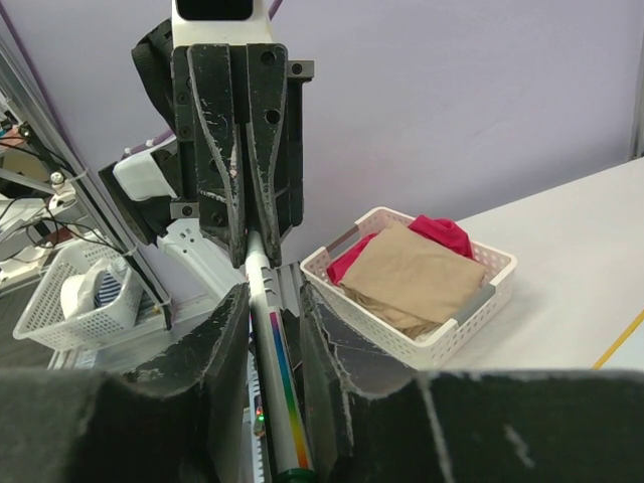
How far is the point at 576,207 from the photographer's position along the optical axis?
2.719 feet

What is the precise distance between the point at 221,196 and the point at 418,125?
663 mm

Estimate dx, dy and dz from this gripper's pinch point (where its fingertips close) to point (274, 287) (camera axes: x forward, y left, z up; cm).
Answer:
(0.4, 0.0, 0.1)

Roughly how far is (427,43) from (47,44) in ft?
1.974

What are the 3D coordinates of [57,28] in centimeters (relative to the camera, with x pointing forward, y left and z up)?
(60.7, 39.3, 31.7)

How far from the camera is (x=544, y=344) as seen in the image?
62.5cm

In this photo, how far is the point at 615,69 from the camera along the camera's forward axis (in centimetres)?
83.7

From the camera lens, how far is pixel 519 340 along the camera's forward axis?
0.641m

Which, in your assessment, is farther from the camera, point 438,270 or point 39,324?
point 39,324

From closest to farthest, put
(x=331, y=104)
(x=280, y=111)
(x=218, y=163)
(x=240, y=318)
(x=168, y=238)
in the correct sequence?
(x=240, y=318) < (x=218, y=163) < (x=280, y=111) < (x=168, y=238) < (x=331, y=104)

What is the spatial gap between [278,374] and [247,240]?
0.078 meters

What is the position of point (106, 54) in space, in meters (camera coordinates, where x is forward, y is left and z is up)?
(0.639, 0.333, 0.289)

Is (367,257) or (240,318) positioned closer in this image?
(240,318)

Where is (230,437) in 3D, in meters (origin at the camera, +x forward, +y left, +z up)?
(0.082, 0.018, -0.038)

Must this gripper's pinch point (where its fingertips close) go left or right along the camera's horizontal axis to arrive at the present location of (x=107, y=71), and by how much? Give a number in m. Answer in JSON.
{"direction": "left", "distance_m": 0.322}

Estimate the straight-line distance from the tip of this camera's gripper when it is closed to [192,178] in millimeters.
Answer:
128

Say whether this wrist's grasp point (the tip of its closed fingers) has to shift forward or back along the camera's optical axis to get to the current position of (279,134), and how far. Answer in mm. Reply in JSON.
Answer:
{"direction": "forward", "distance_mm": 67}

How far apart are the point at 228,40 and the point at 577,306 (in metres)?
0.630

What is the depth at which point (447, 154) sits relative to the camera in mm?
869

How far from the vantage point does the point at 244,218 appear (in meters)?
0.183

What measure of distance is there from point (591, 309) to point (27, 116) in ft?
2.937

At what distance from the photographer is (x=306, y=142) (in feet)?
2.620

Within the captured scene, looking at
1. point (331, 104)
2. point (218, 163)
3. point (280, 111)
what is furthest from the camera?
point (331, 104)

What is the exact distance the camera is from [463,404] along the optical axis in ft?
0.111

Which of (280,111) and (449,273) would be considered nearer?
(280,111)

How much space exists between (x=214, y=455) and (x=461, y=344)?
636 mm

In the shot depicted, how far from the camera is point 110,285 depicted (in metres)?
0.905
